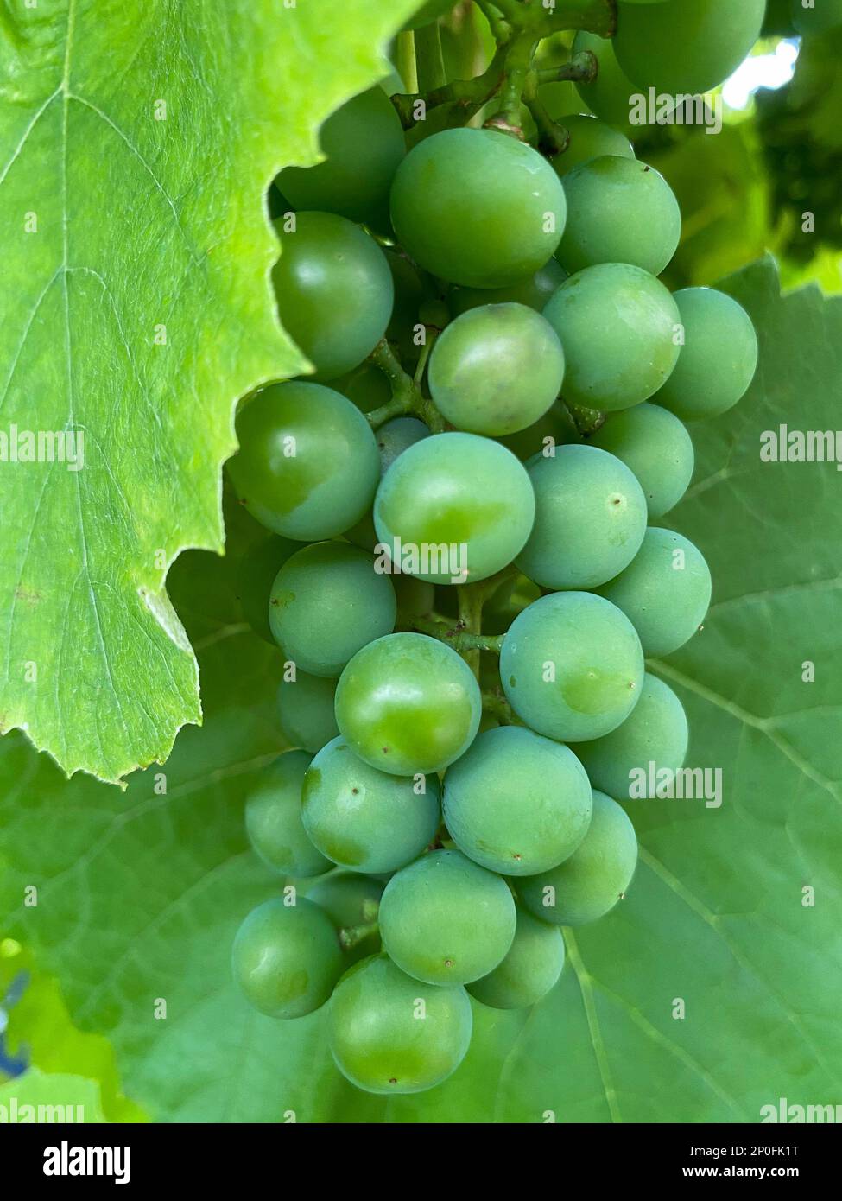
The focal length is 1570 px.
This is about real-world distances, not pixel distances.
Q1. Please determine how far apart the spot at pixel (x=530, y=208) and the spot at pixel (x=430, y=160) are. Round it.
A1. 1 centimetre

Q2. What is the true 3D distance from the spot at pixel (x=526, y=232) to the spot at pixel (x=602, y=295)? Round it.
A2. 1 centimetre

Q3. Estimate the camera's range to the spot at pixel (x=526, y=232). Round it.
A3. 16 centimetres

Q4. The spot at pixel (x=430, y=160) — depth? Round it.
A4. 16 centimetres

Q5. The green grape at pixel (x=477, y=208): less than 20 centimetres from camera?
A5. yes

